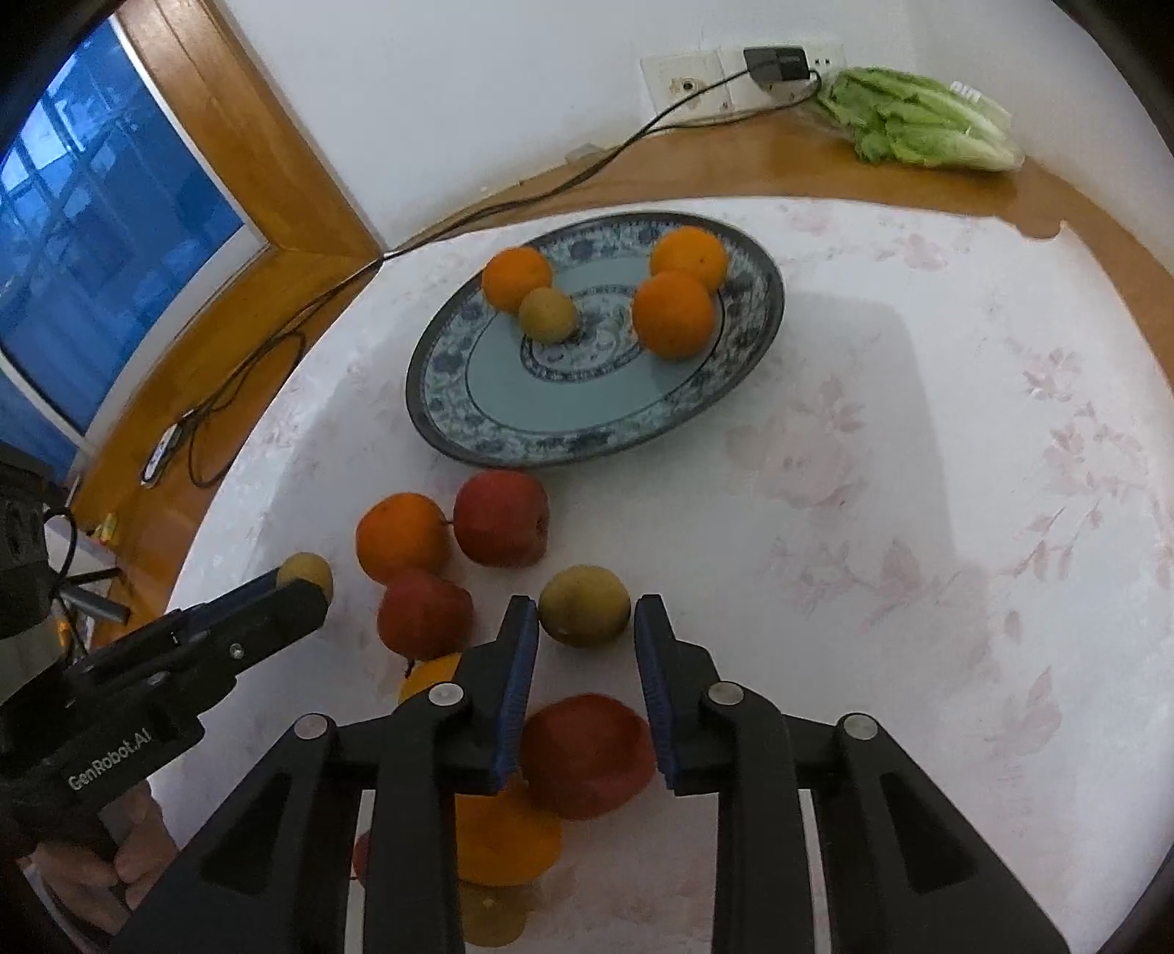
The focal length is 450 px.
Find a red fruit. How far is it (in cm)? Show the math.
Location: (503, 508)
Edges: (453, 518), (549, 518)
Apparent size = 549 - 453 = 96 px
True size ~ 3.1 cm
Depth = focal length * true size / apparent size = 450 * 3.1 / 96 = 14.5 cm
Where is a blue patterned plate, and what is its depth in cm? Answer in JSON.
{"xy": [491, 395], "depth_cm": 19.5}
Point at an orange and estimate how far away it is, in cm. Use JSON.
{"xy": [670, 306], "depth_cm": 15.4}
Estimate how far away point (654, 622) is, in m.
0.105
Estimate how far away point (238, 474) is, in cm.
26.6
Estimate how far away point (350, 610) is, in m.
0.167
